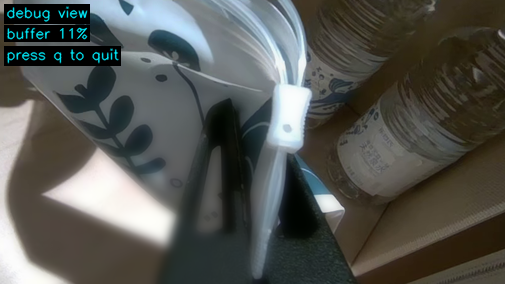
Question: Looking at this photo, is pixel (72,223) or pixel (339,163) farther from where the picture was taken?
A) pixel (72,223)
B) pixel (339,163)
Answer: B)

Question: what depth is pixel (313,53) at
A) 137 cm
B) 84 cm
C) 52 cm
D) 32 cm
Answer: D)

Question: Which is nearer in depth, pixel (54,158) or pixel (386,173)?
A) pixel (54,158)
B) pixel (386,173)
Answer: A)

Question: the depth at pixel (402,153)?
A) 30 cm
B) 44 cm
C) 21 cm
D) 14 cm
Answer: A)

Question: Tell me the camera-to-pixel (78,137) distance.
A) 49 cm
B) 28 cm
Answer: B)

